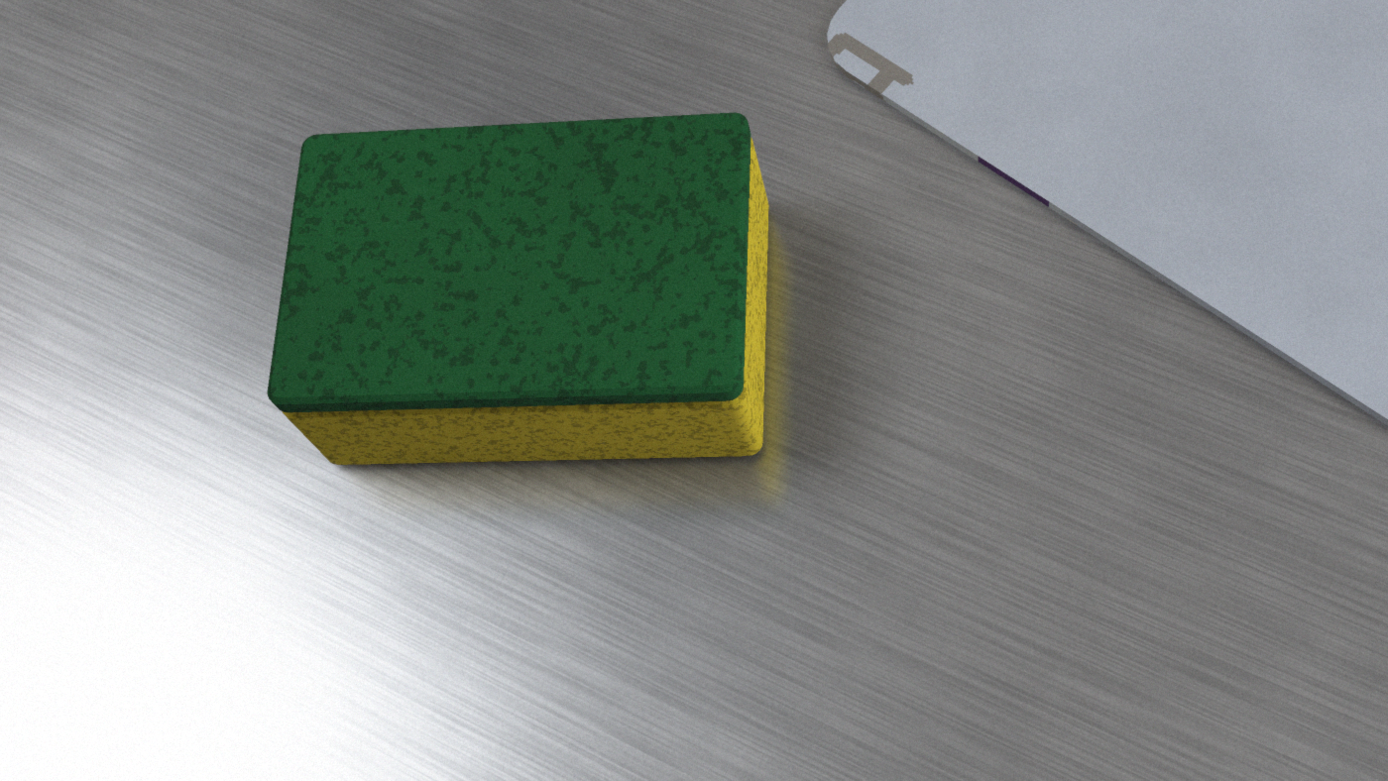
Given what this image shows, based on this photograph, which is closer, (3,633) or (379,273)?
(379,273)

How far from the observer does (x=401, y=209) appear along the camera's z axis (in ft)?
1.145

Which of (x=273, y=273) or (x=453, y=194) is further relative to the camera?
(x=273, y=273)

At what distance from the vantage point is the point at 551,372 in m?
0.330

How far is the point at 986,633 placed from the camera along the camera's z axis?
0.334 metres

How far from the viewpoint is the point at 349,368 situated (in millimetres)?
337

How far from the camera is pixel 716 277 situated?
0.332 metres

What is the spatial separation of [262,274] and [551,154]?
0.080m

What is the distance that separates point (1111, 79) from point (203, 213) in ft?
0.648

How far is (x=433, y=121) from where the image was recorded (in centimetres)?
39.8

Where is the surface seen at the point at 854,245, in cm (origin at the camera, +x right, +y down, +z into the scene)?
(3.3, -3.0, 37.0)

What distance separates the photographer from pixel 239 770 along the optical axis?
347mm

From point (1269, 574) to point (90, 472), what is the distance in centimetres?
23.7

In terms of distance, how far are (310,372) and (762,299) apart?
8.9 cm

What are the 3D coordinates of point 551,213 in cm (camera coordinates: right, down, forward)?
(-2.7, -3.4, 34.3)

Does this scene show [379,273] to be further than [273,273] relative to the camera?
No

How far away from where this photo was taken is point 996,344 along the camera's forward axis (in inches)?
14.03
